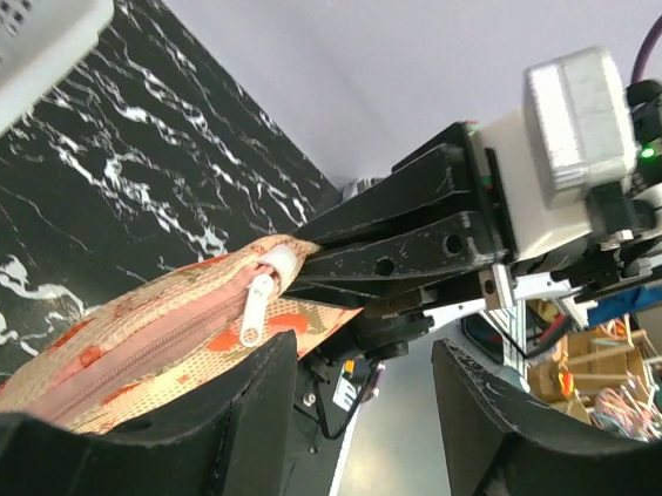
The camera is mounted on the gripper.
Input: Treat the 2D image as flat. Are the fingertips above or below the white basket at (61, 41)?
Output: Below
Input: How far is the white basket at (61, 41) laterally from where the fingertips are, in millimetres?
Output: Left 225 mm
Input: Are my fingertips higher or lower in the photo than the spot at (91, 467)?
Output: Higher
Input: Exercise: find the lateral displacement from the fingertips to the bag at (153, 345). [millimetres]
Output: Left 65 mm
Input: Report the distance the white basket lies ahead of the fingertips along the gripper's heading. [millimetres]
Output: Around 263 mm
